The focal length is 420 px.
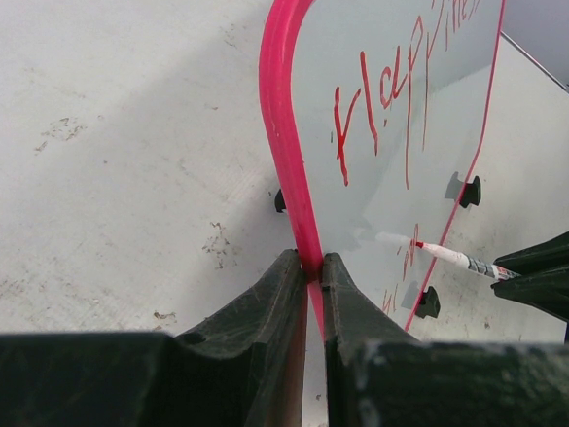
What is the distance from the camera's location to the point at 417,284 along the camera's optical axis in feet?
1.025

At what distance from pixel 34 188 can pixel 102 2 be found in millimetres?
182

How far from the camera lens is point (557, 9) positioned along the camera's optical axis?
595 mm

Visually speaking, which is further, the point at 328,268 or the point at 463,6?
the point at 463,6

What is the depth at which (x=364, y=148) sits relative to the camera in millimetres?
153

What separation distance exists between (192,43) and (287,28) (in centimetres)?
33.0

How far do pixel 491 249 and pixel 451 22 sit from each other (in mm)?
285

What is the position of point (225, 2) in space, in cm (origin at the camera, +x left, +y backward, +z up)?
(5.8, -42.6, 21.1)

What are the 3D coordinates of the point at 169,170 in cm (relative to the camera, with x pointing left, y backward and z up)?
(8.9, -34.0, 3.3)

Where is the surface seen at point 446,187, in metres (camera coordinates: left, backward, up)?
(-0.128, -0.321, 0.021)

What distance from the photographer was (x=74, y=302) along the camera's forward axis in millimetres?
286

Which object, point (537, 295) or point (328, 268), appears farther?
point (537, 295)

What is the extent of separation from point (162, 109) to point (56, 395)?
349mm

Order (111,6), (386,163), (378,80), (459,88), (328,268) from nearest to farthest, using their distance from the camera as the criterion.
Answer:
(328,268) < (378,80) < (386,163) < (459,88) < (111,6)

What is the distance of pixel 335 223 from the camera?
0.472ft

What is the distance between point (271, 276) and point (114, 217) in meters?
0.230

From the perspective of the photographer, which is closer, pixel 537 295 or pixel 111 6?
pixel 537 295

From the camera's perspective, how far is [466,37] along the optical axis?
25.5 cm

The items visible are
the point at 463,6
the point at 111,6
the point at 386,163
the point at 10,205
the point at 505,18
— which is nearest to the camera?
the point at 386,163

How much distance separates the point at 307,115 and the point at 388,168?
81 mm

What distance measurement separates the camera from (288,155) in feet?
0.358

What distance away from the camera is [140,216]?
12.58 inches

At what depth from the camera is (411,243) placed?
261 millimetres
